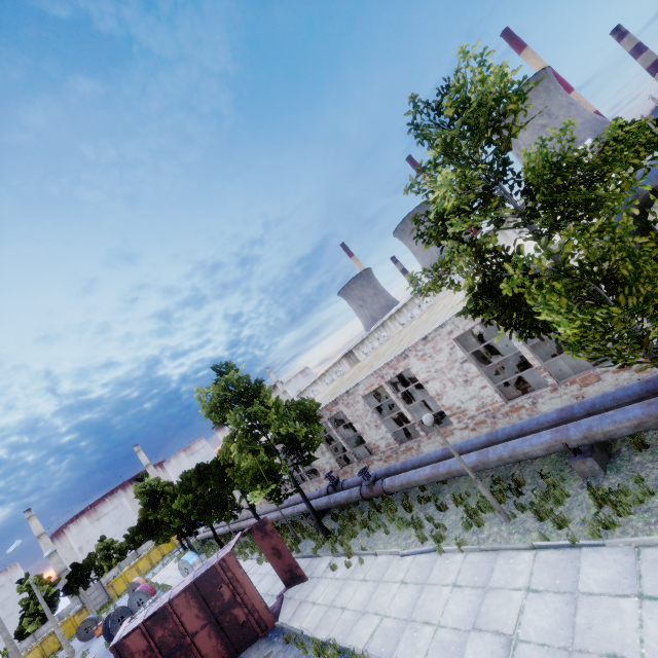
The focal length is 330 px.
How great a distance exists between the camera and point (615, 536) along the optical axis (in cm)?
653

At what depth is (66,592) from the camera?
54.2 meters

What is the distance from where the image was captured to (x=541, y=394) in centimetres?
1153

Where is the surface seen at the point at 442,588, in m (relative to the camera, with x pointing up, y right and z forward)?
(-6.60, 2.89, 8.37)

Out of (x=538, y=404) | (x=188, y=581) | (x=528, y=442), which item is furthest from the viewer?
(x=188, y=581)

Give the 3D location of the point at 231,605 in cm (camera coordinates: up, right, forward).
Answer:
(-1035, -364, 1234)

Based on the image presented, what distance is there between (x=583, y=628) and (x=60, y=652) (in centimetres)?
6429

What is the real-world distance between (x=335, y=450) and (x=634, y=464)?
28.1 m

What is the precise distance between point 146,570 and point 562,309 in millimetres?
67353

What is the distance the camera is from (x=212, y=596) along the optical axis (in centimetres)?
1239

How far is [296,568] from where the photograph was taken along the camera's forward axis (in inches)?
533

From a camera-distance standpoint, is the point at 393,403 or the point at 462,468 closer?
the point at 462,468

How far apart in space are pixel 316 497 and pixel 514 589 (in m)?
14.1

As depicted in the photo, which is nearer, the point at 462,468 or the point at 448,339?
the point at 462,468

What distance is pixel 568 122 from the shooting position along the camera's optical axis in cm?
613

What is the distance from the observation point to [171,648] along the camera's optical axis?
12.2 metres

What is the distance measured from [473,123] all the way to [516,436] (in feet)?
28.9

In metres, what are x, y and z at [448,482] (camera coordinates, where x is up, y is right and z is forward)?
(-5.99, 4.66, 12.81)

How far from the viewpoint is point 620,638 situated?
508cm

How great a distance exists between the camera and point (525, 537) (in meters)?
8.00

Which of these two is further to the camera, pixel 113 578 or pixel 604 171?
pixel 113 578

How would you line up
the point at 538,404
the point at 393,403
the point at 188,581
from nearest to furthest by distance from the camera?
the point at 538,404, the point at 188,581, the point at 393,403

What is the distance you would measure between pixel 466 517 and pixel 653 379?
594 cm
